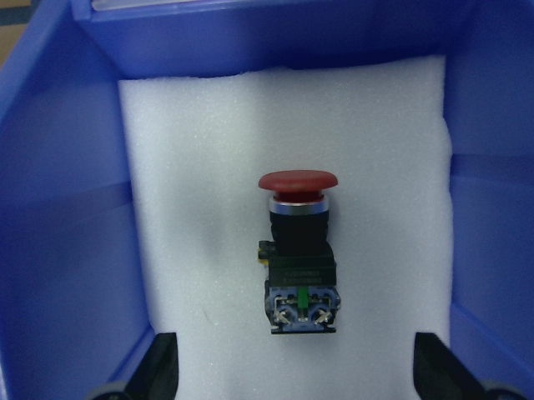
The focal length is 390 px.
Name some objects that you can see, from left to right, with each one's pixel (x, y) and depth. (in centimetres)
blue plastic bin: [73, 318]; 14.8 cm
white foam sheet: [198, 148]; 20.8 cm

